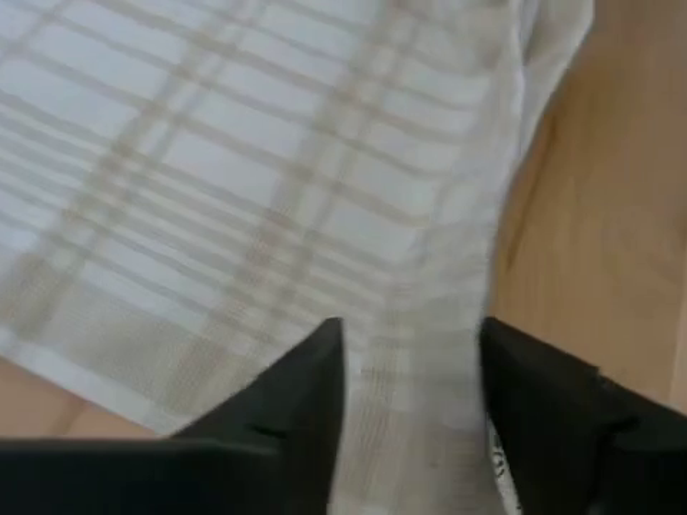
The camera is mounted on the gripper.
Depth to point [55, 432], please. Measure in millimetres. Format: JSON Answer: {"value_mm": 145}
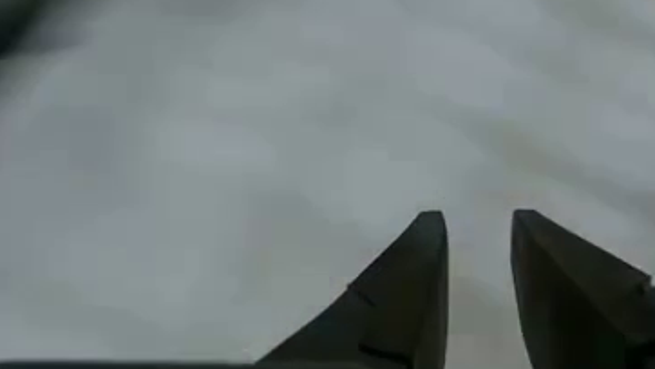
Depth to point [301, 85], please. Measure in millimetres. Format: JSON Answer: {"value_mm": 226}
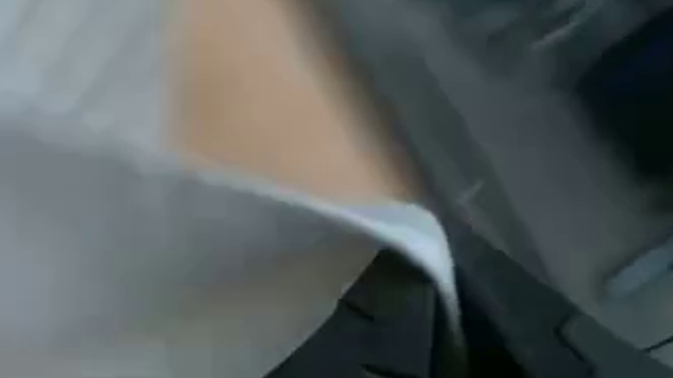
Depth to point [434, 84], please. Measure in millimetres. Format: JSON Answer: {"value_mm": 2133}
